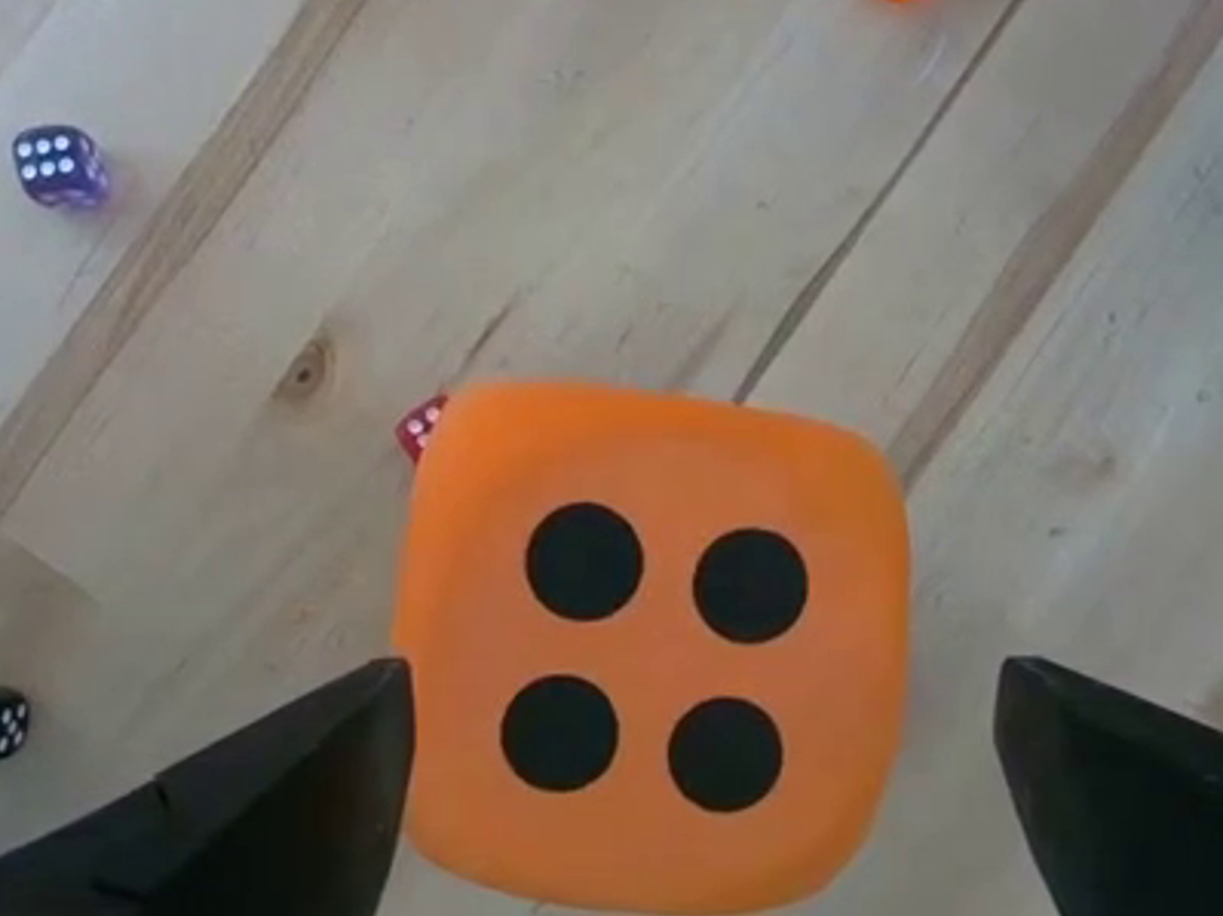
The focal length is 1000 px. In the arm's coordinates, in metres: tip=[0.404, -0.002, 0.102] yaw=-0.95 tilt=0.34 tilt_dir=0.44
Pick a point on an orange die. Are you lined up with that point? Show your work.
Orange die: pixel (654, 651)
Where the gripper would land: (675, 647)
Error right in the picture ≈ -0.004 m
Error up in the picture ≈ 0.000 m
Picture right, in the arm's axes = (cos(yaw), sin(yaw)) = (cos(-0.95), sin(-0.95)) = (0.582, -0.813)
Picture up, in the arm's axes = (-sin(yaw), cos(yaw)) = (0.813, 0.582)
Move = error right * picture right + error up * picture up = -0.004 * (0.582, -0.813) + 0.000 * (0.813, 0.582) = (-0.002, 0.003) m
New position = tip + move = (0.404, -0.002) + (-0.002, 0.003) = (0.402, 0.001) m
Length of the move = sqrt((-0.002)^2 + 0.003^2) = 0.004 m
Lined up (within 0.02 m)? 0.004 < 0.02, so yes
